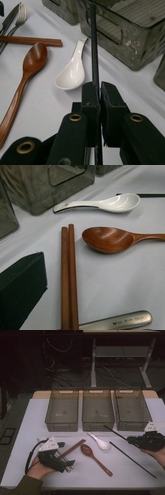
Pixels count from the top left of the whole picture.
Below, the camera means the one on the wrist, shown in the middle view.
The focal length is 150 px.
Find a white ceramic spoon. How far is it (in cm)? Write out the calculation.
Position in the image: (107, 203)
Opposite edges: (53, 209), (139, 201)
Span in the image = sqrt((139 - 53)**2 + (209 - 201)**2) = 86 px
True span ~ 13.4 cm
Distance = focal length * true span / span in the image = 150 * 13.4 / 86 = 23.4 cm
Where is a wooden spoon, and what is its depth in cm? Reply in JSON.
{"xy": [111, 238], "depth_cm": 18.5}
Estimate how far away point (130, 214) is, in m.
0.25
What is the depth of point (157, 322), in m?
0.14
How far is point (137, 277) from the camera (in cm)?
17.1
